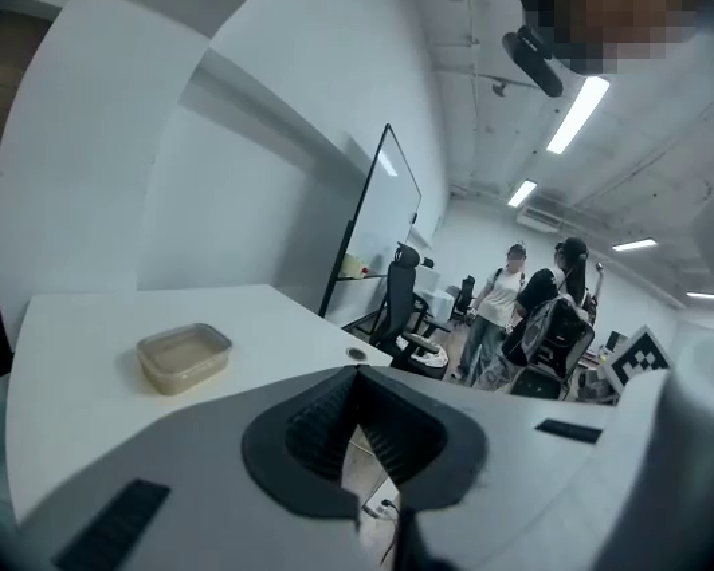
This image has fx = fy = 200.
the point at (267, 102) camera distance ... 21.8 inches
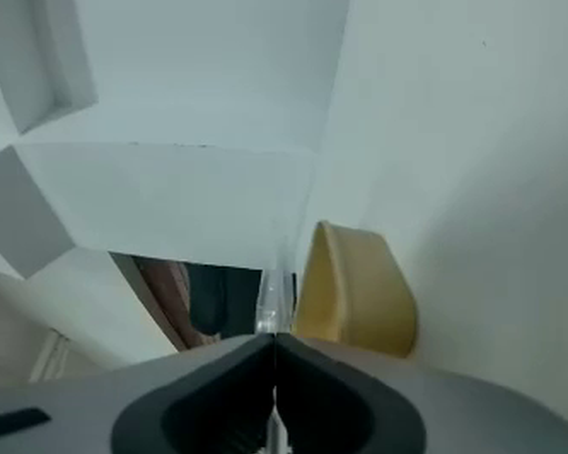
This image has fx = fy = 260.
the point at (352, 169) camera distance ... 10.5 inches
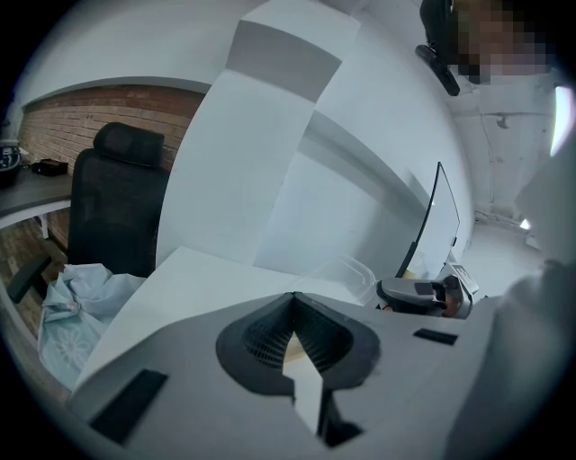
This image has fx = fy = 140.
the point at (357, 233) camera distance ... 33.9 inches
